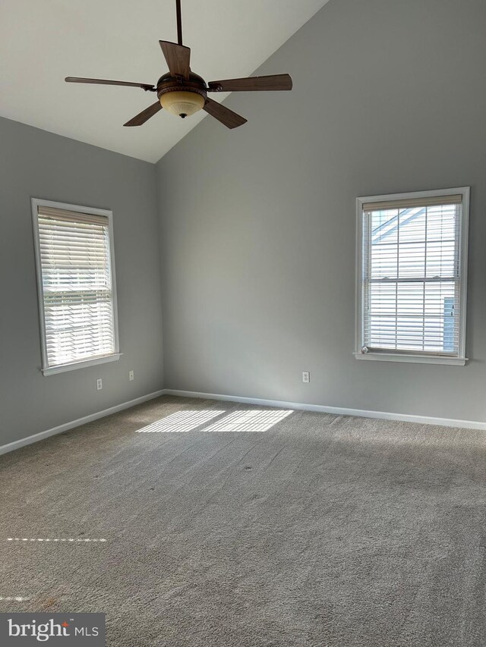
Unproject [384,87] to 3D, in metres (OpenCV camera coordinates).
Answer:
(1.32, -2.20, 4.37)

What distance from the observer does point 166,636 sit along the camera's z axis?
6.35ft

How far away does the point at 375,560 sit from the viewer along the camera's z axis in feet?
7.95

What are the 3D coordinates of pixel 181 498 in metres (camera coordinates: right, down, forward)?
(-0.41, 1.17, 3.14)

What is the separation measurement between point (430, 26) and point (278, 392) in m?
3.77

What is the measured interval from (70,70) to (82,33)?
1.17 feet

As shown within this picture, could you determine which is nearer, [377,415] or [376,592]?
[376,592]

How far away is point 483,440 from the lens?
4.04 m

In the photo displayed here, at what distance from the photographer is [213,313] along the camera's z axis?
5.49m

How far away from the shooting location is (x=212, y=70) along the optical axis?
457cm

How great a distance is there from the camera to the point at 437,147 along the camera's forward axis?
4.21m

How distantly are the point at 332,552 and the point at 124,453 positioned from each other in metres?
2.08

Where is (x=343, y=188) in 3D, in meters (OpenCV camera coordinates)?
(0.99, -1.33, 4.64)

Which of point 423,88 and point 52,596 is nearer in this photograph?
point 52,596

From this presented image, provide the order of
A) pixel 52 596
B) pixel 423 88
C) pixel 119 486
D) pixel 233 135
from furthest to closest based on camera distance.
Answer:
pixel 233 135 → pixel 423 88 → pixel 119 486 → pixel 52 596

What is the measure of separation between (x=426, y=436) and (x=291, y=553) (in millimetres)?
2167

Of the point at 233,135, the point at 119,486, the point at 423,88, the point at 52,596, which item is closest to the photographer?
the point at 52,596

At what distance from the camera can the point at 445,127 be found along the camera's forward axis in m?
4.16

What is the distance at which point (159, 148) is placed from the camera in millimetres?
5383

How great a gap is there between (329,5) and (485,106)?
1808 millimetres

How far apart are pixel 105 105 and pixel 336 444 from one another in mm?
3699

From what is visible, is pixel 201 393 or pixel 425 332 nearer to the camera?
pixel 425 332

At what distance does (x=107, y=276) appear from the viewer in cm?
504
